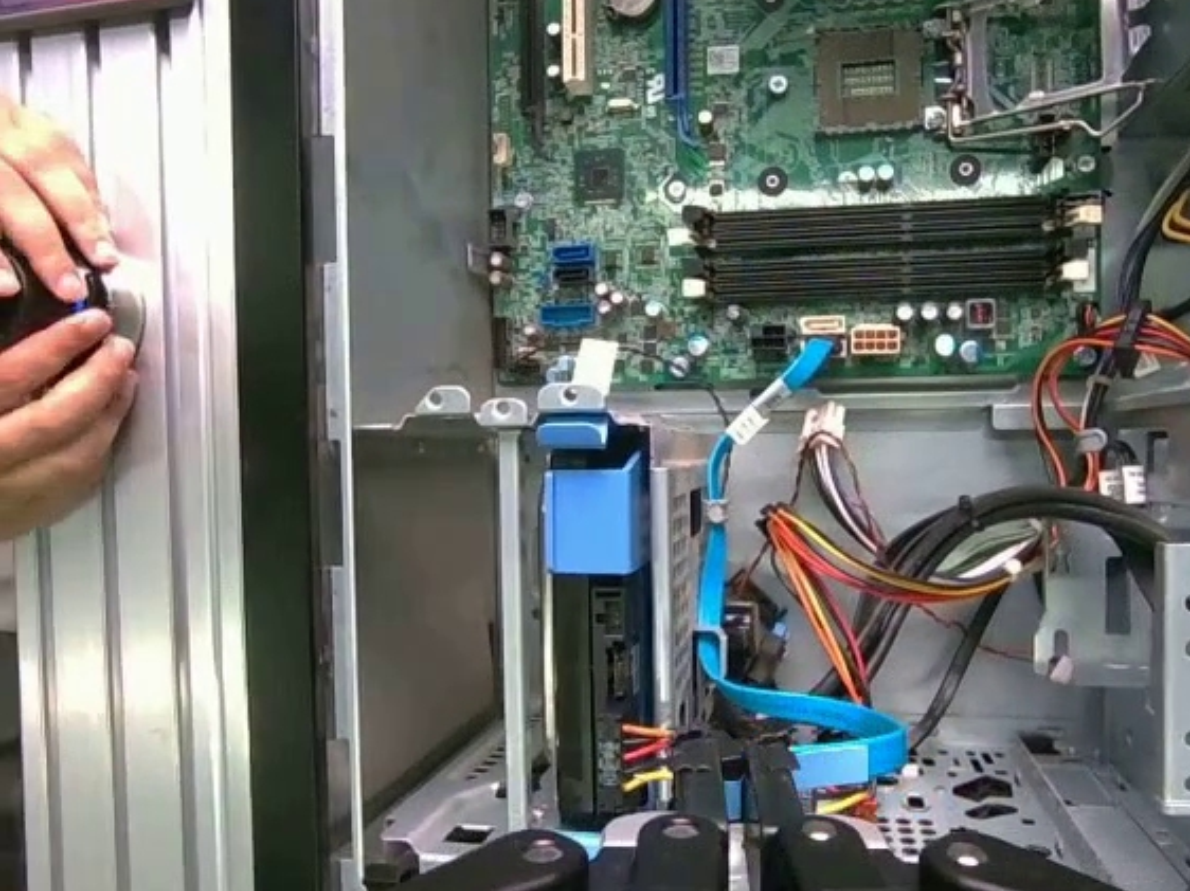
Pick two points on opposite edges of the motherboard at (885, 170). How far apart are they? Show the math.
Real size ≈ 24.6 cm
Edge pixels: (492, 170), (1104, 170)
Size in the image = 1104 − 492 = 612 px
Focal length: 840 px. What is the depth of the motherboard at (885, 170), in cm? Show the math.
Distance from the camera = focal length × real size / size in the image = 840 × 24.6 / 612 = 33.8 cm
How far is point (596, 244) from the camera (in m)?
0.35
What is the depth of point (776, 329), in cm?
32.9
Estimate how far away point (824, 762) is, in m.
0.17
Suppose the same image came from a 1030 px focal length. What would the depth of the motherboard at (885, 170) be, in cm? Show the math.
Distance from the camera = focal length × real size / size in the image = 1030 × 24.6 / 612 = 41.4 cm
